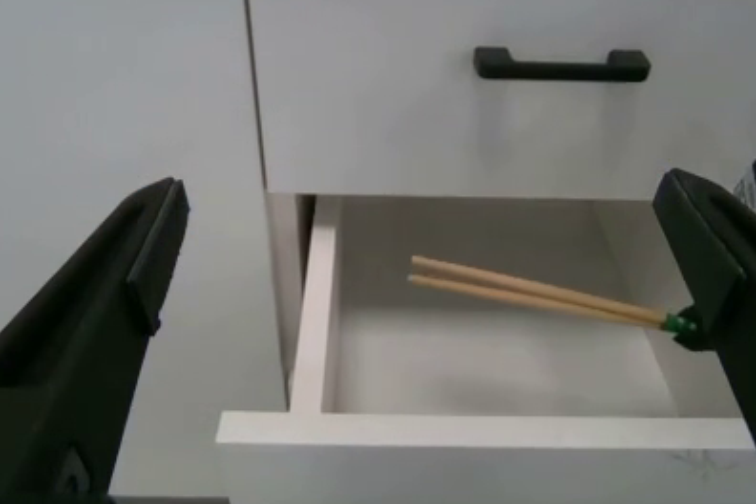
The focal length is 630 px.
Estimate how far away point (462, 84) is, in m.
0.385
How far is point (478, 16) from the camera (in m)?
0.359
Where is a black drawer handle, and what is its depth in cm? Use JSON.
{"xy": [625, 67], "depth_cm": 36.3}
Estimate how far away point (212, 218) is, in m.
0.441
